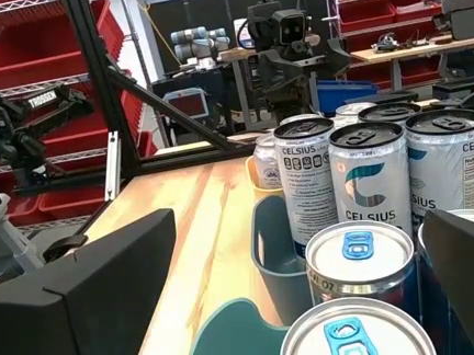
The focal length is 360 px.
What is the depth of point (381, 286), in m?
0.15
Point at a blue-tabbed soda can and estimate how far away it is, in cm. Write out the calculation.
Position in the image: (359, 254)
Edge pixels: (307, 270), (415, 270)
Apparent size = 415 - 307 = 108 px
True size ≈ 4.9 cm
Distance from the camera = focal length × true size / apparent size = 360 × 4.9 / 108 = 16.3 cm
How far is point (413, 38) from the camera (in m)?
2.75
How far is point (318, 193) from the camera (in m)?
0.31
